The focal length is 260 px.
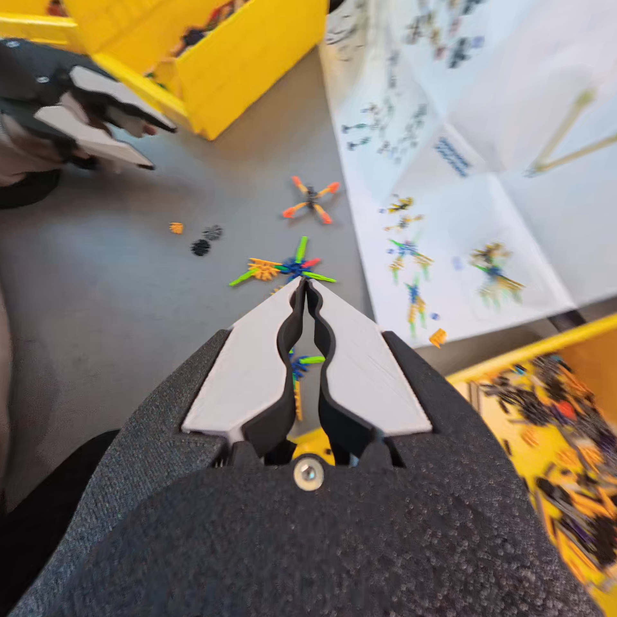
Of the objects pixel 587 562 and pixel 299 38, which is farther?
pixel 299 38

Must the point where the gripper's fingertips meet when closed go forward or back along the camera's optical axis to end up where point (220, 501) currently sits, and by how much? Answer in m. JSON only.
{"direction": "back", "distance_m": 0.105}

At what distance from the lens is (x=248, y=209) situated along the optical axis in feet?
1.11

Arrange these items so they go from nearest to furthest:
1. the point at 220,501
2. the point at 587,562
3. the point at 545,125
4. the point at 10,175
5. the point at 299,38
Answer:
the point at 220,501, the point at 545,125, the point at 587,562, the point at 10,175, the point at 299,38

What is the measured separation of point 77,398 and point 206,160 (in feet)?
1.10

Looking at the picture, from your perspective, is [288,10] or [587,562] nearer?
[587,562]

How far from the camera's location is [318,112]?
0.38 meters

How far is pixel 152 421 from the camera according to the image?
2.59 inches

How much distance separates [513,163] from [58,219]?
521mm

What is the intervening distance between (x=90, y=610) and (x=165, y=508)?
0.043 feet

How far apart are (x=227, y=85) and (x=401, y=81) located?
216mm

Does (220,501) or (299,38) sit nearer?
(220,501)

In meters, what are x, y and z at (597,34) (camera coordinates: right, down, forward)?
(0.173, -0.163, 0.155)

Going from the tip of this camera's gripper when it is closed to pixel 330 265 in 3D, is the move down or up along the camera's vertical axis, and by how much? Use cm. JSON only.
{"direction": "up", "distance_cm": 3.7}

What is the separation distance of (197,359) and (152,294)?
0.904ft

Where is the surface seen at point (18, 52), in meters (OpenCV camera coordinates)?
(-0.283, -0.249, 0.252)

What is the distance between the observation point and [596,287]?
17.2cm

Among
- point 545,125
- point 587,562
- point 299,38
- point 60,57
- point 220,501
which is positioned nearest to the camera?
point 220,501

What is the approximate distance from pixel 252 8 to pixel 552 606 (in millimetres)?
477

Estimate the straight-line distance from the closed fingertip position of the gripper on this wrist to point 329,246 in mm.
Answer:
176

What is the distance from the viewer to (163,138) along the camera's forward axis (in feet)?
1.25

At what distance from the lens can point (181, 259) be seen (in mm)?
323

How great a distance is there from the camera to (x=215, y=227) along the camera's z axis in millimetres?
331

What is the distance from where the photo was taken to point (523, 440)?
0.795 ft

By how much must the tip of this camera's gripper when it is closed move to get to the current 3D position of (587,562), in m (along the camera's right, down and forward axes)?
(0.230, 0.224, 0.061)

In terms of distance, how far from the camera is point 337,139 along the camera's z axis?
361 mm

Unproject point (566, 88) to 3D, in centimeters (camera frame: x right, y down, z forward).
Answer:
(17.0, -14.5, 17.1)
